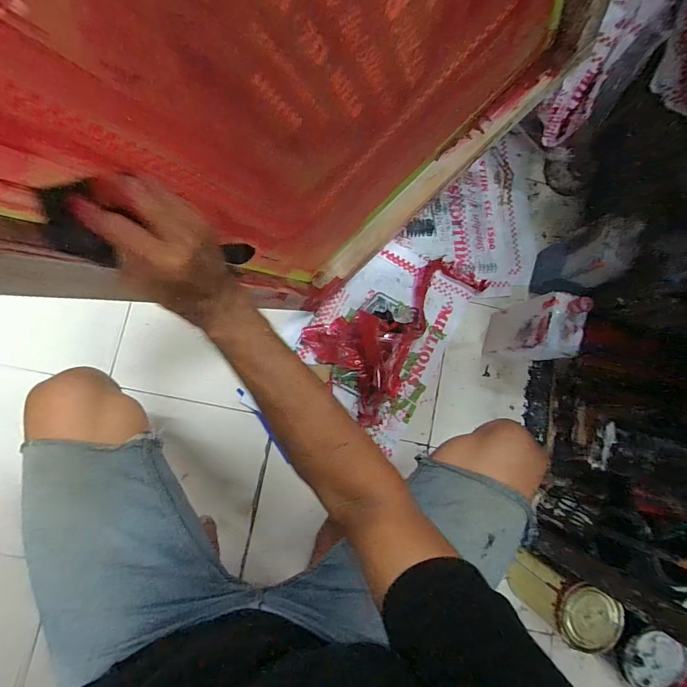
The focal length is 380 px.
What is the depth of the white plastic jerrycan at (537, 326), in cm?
68.2
